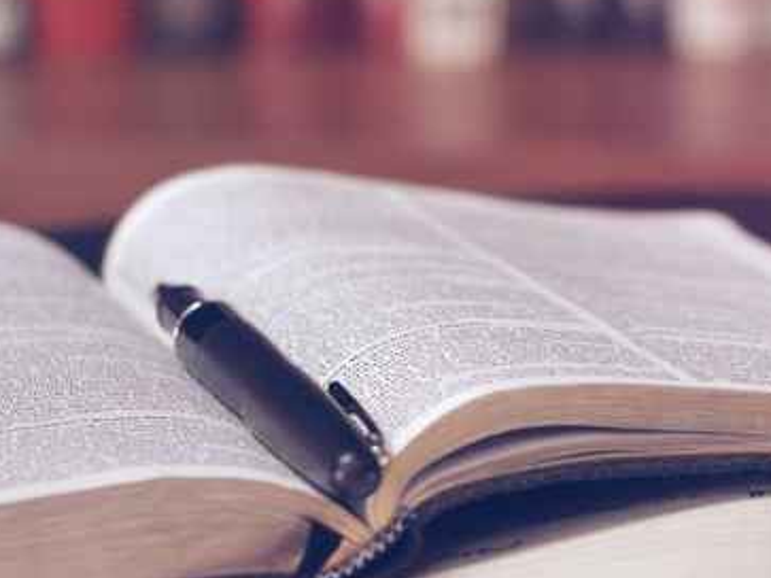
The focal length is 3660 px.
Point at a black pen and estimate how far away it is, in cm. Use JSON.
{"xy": [275, 396], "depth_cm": 54.7}
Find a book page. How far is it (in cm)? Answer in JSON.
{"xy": [529, 294], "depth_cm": 59.9}
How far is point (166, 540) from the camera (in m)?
0.521
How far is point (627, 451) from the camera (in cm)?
54.1
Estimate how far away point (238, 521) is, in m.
0.523
